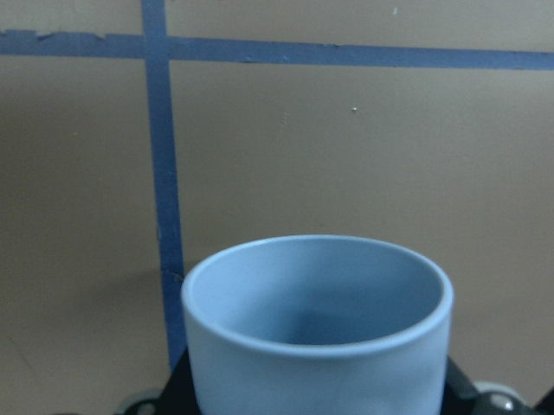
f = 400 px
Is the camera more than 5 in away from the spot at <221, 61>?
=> yes
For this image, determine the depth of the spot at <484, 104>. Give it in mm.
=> 222
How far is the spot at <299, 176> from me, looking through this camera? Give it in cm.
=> 19
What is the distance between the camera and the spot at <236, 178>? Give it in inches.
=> 7
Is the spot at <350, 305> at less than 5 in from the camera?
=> no
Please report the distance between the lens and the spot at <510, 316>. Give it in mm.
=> 237
